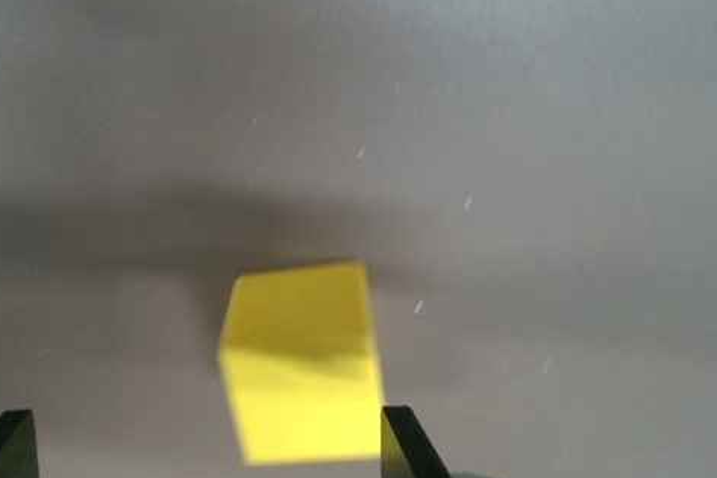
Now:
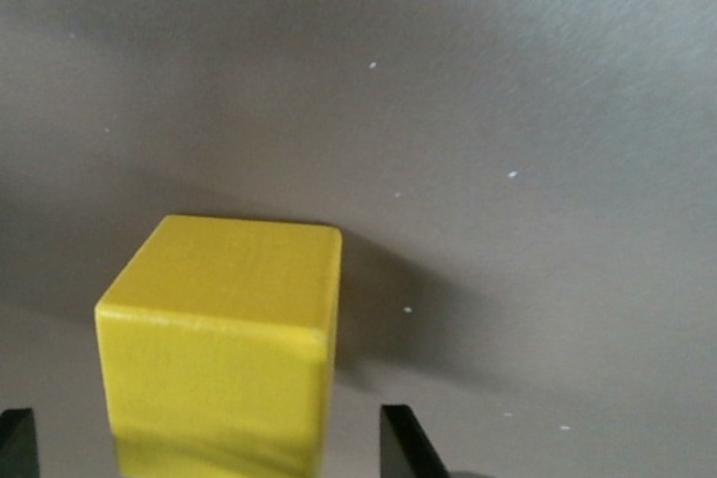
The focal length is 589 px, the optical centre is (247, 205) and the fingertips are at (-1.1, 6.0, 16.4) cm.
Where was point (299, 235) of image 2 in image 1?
[336, 272]
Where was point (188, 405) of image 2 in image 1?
[290, 403]
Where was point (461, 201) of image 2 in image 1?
[439, 227]
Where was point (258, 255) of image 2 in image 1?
[311, 292]
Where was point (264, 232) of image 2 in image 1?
[311, 275]
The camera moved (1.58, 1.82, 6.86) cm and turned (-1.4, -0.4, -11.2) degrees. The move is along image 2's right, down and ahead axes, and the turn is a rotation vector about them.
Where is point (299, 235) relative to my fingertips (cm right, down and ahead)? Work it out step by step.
Match in image 1: (336, 272)
Lens distortion: small
With the camera's turn undone = (336, 272) rotated by (1.4, 0.4, 11.2) degrees = (327, 274)
Parallax in y = 274 - 235 = 39 px
Pixels from centre = 274 - 205 = 69 px
Depth = (focal length * move down - pixels from centre * move ahead) / parallax = (589 * 1.82 - 69 * 6.86) / 39 = (1071.98 - 473.34) / 39 = 598.64 / 39 = 15.3 cm
Right of the camera = (x - centre x) * depth / focal length = (299 - 247) * 15.3 / 589 = 1.4 cm
Down from the camera = (y - centre y) * depth / focal length = (235 - 205) * 15.3 / 589 = 0.8 cm
Offset = (right, down, depth) - fingertips = (1.4, 0.8, 15.3) - (-1.1, 6.0, 16.4) = (2.5, -5.2, -1.1) cm
Between the fingers? no
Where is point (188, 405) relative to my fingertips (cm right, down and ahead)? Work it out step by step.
Match in image 1: (290, 403)
Lens distortion: small
With the camera's turn undone = (290, 403) rotated by (1.4, 0.4, 11.2) degrees = (256, 392)
Parallax in x = 256 - 188 = 68 px
Pixels from centre = 256 - 247 = 9 px
Depth = (focal length * move right - pixels from centre * move ahead) / parallax = (589 * 1.58 - 9 * 6.86) / 68 = (930.62 - 61.74) / 68 = 868.88 / 68 = 12.8 cm
Right of the camera = (x - centre x) * depth / focal length = (188 - 247) * 12.8 / 589 = -1.3 cm
Down from the camera = (y - centre y) * depth / focal length = (405 - 205) * 12.8 / 589 = 4.3 cm
Offset = (right, down, depth) - fingertips = (-1.3, 4.3, 12.8) - (-1.1, 6.0, 16.4) = (-0.2, -1.7, -3.6) cm
Between the fingers? no
